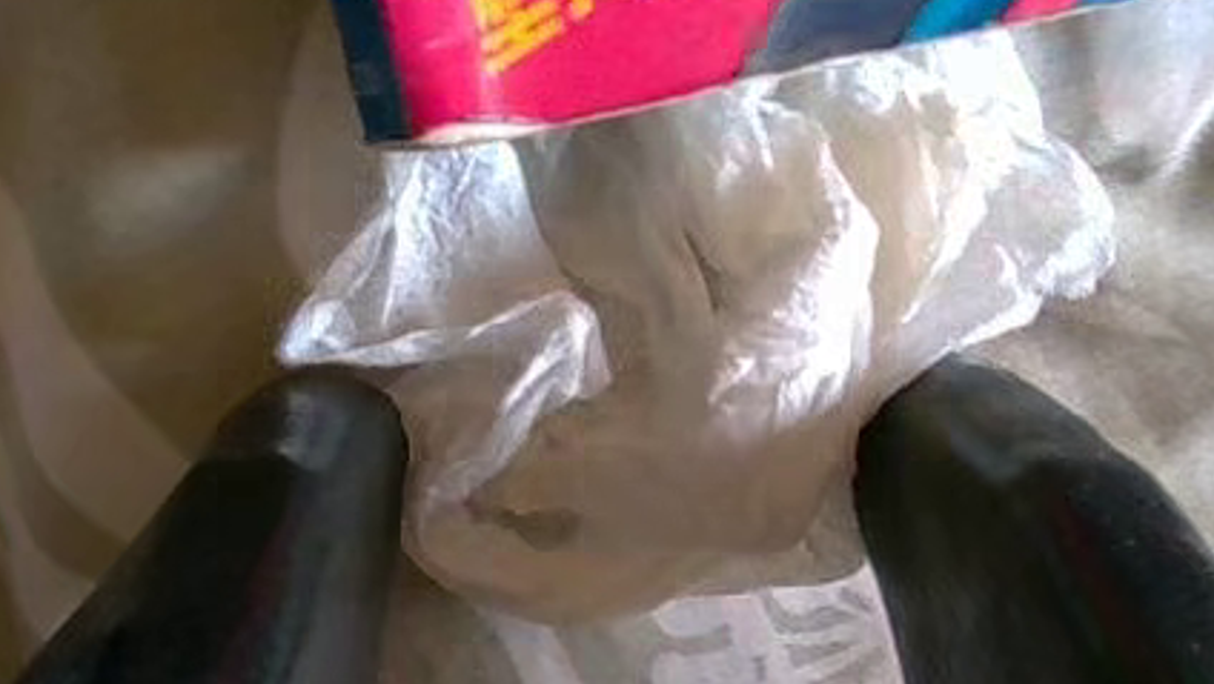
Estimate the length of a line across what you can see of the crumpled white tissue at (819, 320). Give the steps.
Physical size ≈ 6.7 cm
Edges: (399, 406), (1111, 261)
Size in pixels = sqrt((1111 - 399)^2 + (406 - 261)^2) = 727 px
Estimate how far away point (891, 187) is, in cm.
9.3
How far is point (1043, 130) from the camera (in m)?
0.10
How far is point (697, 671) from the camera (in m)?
0.12
